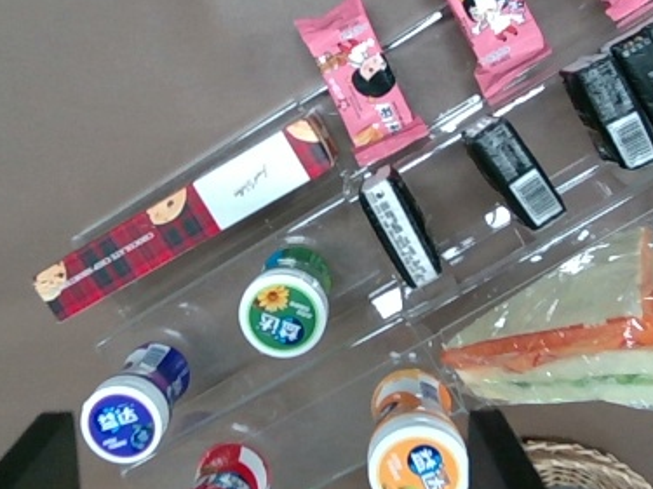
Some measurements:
Prompt: Which sits in front relative to the camera, the spot at <169, 181> or the spot at <289, 140>? Answer in JSON.
Response: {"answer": "spot at <289, 140>"}

Prompt: Need to know the nearer one: the little round tubs seen at <281, 314> or the spot at <260, 58>. Answer in JSON.
Response: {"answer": "little round tubs seen at <281, 314>"}

Prompt: Please report the distance between the lens and the spot at <289, 28>. Answer in inches. Answer in JSON.
Response: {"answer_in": 21.6}

Prompt: The spot at <77, 275> further away than the spot at <608, 247>? Answer in JSON.
Response: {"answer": true}

Prompt: For this image, is the spot at <467, 51> less than 15 inches away from the camera? Answer in JSON.
Response: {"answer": false}

Prompt: What is the true 3D distance from the spot at <608, 247> to the little round tubs seen at <281, 314>, in inches? Answer in JSON.
Response: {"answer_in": 8.0}

Prompt: Roughly how far is the spot at <289, 140> from the spot at <169, 181> in the actual scene, in inches? Answer in JSON.
Response: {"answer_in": 6.6}

